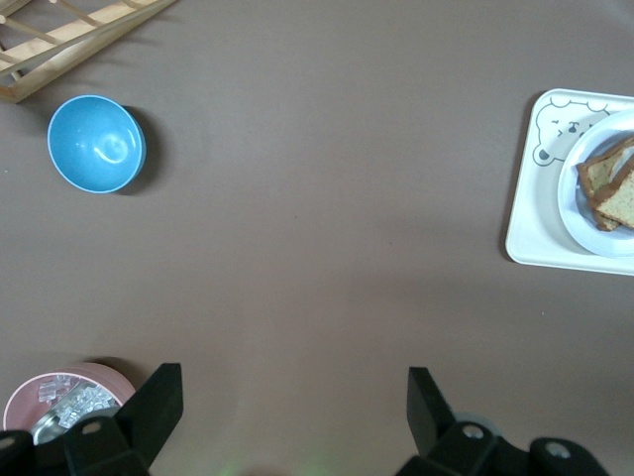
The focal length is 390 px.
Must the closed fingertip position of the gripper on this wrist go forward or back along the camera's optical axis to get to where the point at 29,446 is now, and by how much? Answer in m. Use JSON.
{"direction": "back", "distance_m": 0.065}

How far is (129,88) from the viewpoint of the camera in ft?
1.895

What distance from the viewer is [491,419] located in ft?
2.201

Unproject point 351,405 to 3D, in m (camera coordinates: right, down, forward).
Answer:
(0.054, 0.284, 0.669)

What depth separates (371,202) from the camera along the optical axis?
60.5 centimetres

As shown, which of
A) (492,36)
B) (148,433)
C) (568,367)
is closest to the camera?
(148,433)

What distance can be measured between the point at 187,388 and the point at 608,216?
0.720m

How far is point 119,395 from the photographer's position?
22.99 inches

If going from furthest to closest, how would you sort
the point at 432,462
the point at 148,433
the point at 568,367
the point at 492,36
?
1. the point at 568,367
2. the point at 492,36
3. the point at 148,433
4. the point at 432,462

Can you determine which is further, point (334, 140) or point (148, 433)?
point (334, 140)

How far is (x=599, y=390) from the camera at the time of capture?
0.657m

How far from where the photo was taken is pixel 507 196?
603mm

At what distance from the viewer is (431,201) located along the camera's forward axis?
0.604m

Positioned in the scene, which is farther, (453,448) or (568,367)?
(568,367)

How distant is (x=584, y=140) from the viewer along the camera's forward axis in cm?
55.0

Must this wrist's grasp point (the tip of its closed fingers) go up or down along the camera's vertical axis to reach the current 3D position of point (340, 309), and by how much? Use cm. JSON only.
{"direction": "down", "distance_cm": 4.9}

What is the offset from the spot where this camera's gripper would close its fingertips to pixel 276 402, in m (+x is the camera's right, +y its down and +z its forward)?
(-0.065, 0.217, 0.505)

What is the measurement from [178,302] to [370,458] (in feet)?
1.440

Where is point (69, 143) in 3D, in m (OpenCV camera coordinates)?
(-0.367, -0.145, 0.558)

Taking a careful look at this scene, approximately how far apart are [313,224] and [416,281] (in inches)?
7.56

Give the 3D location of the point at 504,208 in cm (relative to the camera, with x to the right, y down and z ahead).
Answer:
(29.3, -5.3, 60.6)

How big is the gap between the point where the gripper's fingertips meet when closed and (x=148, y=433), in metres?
0.062

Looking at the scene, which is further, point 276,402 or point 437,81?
point 276,402

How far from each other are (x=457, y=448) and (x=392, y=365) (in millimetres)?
585

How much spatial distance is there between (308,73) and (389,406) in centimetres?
56.3

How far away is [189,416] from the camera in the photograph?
676mm

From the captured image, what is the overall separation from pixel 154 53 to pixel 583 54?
63.8cm
